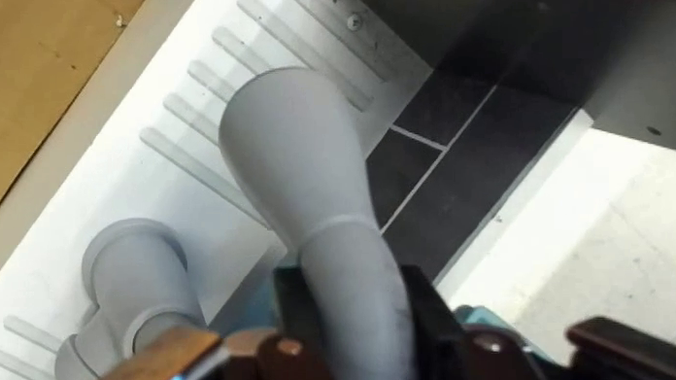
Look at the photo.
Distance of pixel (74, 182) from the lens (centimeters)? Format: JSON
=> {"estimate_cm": 31.3}
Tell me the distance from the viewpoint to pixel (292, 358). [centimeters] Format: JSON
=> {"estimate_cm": 12.2}
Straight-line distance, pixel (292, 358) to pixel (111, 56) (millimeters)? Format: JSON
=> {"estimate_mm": 303}
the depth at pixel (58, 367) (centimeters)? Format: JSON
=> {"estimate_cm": 29.2}
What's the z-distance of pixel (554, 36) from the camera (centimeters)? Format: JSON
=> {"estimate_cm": 23.7}
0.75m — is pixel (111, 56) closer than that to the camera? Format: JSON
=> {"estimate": true}
